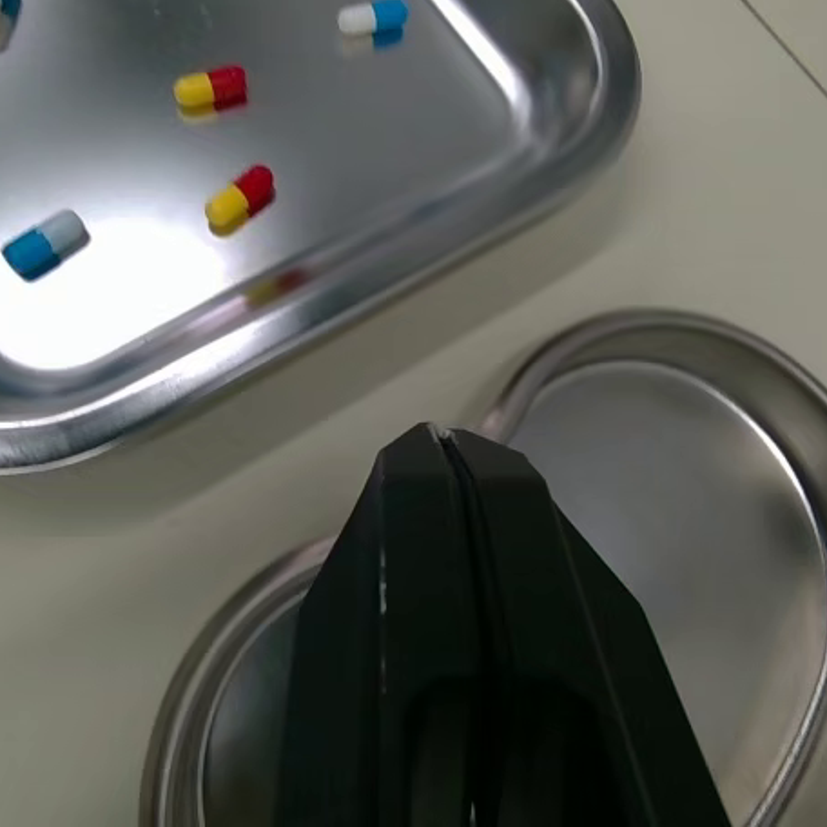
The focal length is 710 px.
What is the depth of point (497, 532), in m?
0.07
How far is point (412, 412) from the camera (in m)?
0.17
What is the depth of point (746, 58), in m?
0.22
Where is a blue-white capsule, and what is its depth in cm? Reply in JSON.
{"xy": [383, 15], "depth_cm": 20.0}
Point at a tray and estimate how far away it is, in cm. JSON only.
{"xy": [425, 145], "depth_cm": 19.3}
